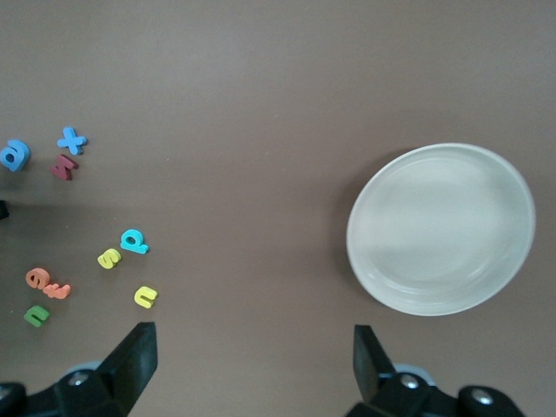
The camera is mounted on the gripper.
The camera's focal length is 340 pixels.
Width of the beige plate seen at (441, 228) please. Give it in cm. 20.0
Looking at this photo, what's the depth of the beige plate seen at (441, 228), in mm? 382
